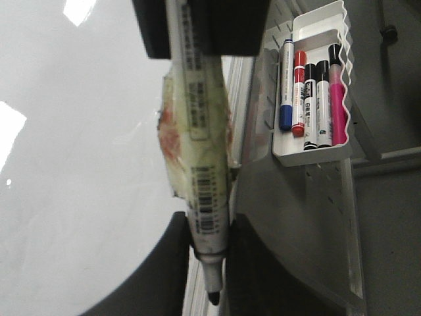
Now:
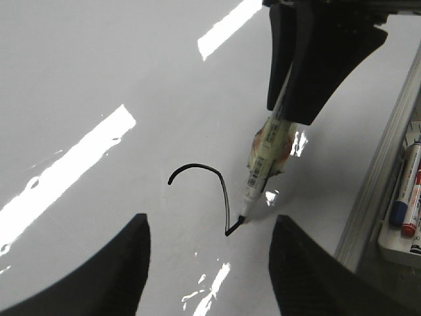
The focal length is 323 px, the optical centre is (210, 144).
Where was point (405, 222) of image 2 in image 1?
[293, 123]
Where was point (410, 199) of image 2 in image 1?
[293, 99]
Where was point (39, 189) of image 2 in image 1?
out of view
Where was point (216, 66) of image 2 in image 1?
[3, 9]
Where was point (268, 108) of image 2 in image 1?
moved
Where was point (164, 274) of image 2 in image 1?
out of view
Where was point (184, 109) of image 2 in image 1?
out of view
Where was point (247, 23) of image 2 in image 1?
out of view
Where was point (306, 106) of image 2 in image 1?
moved
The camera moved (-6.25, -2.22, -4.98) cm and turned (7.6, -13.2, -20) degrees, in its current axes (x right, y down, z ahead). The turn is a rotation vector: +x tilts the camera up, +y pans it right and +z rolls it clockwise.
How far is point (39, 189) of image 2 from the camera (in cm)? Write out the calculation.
Same point in image 1: out of view, so can't triangulate
Depth by eye ≈ 22.2 cm
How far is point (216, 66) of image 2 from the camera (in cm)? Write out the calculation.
Same point in image 1: (3, 9)
Lens distortion: small
With the camera's turn undone = (3, 9) rotated by (-7.6, 13.2, 20) degrees = (144, 25)
Parallax in x = 144 − 216 = -72 px
Pixels from centre = 144 − 210 = -66 px
Depth = (focal length × move right − pixels from centre × move ahead) / parallax = (323 × (-6.25) − (-66) × (-4.98)) / (-72) = (-2018.75 − 328.68) / (-72) = -2347.43 / (-72) = 32.6 cm
